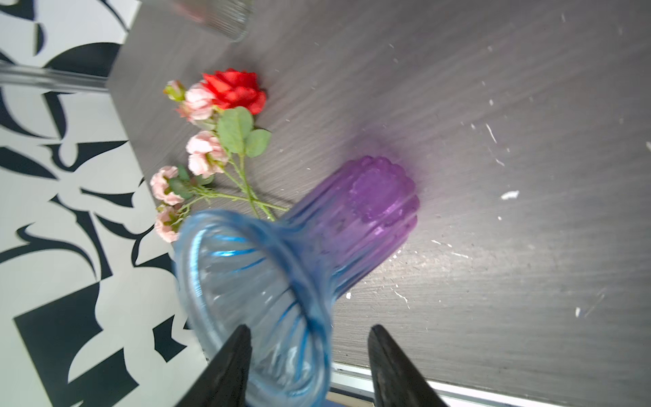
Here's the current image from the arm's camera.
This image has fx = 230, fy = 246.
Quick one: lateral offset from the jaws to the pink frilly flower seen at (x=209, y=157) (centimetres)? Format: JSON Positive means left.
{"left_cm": 17.8}

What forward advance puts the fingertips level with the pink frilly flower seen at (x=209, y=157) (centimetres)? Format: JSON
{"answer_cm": 32.1}

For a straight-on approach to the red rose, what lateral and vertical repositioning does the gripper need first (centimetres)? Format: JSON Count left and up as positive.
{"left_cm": 10.6, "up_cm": 8.2}

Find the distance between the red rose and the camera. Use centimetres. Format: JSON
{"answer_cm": 30.5}

